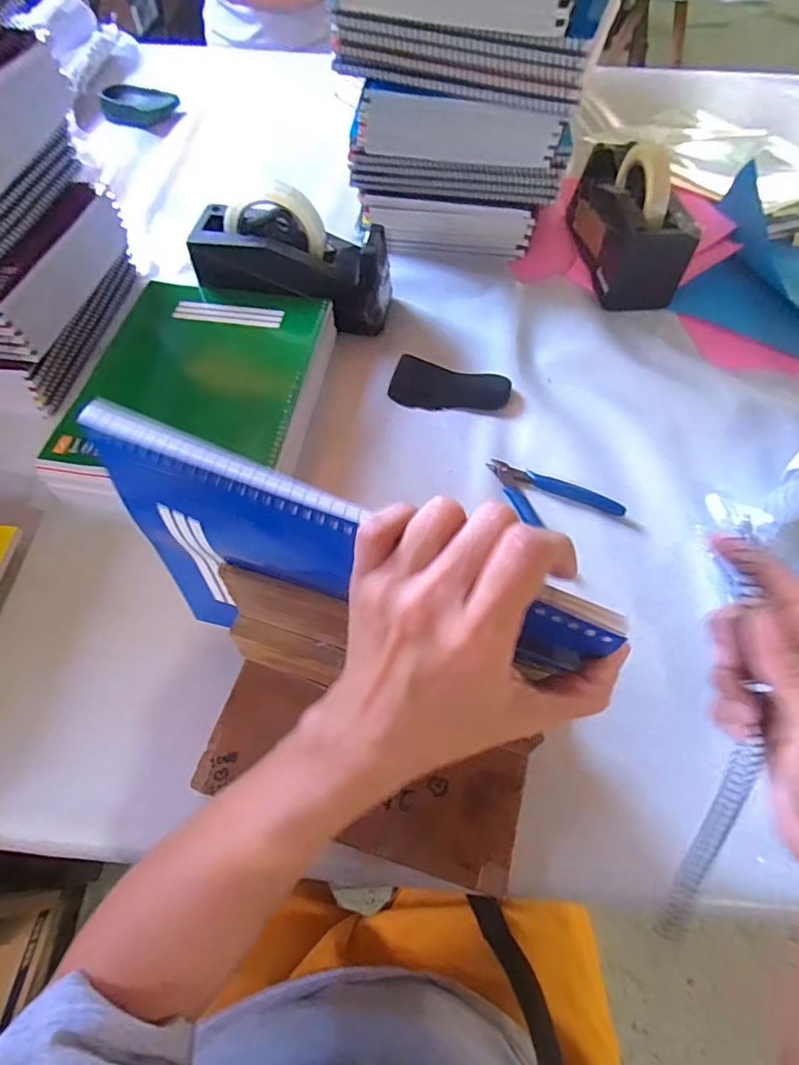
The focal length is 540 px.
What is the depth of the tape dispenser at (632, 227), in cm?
62.2
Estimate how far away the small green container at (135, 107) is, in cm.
83.6
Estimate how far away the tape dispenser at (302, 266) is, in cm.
56.1
